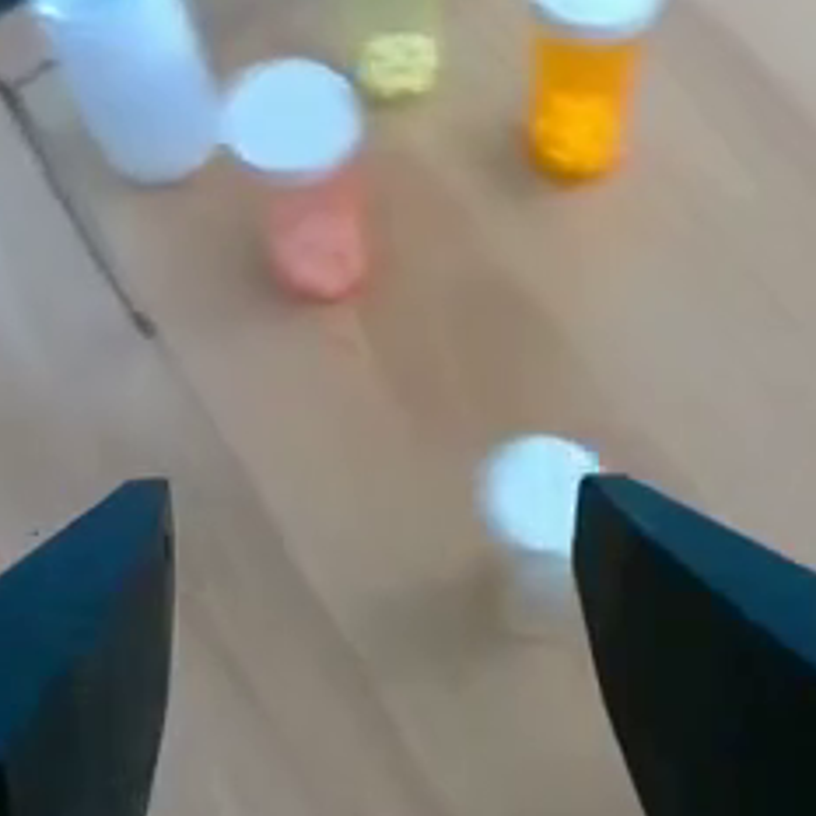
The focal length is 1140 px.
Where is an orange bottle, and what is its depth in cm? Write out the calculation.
Pixel: (593, 54)
Endpoints: (535, 53), (643, 55)
Size in the image = sqrt((643 - 535)**2 + (55 - 53)**2) = 108 px
Physical size ~ 2.2 cm
Distance from the camera = focal length * physical size / size in the image = 1140 * 2.2 / 108 = 23.2 cm
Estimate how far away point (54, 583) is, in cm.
8.0
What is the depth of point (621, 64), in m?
0.239
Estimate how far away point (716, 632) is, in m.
0.078
